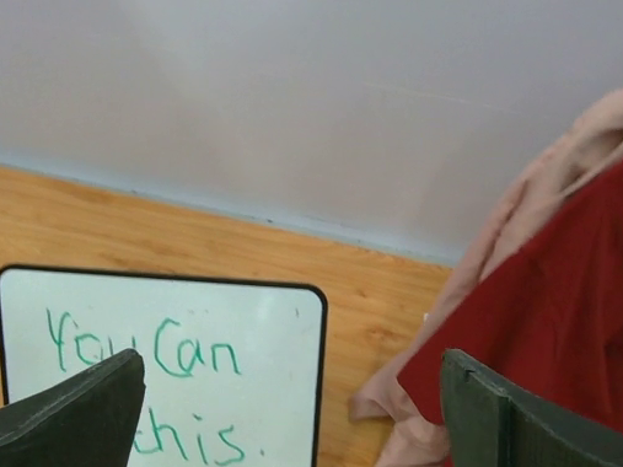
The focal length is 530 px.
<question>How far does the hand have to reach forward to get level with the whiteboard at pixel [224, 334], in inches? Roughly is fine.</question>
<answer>8 inches.</answer>
